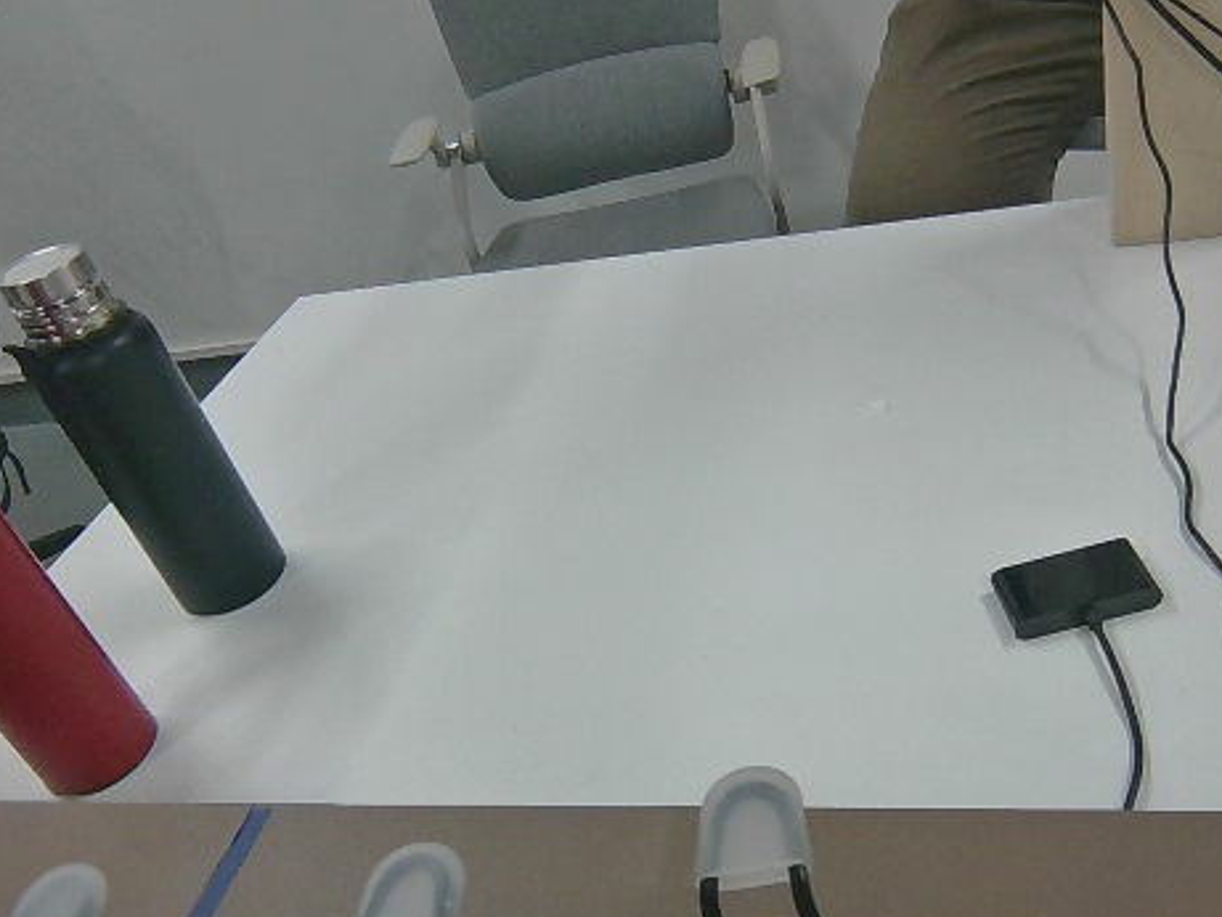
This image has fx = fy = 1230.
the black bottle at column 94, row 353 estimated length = 9.1 in
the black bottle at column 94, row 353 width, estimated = 2.8 in
